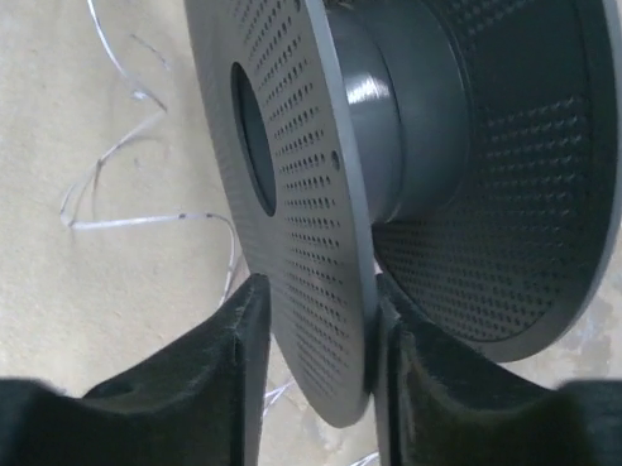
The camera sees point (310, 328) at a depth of 0.166 m.
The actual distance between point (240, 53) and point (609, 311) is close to 0.282 m.
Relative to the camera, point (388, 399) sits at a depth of 0.123 m.
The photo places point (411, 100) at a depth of 0.162 m.
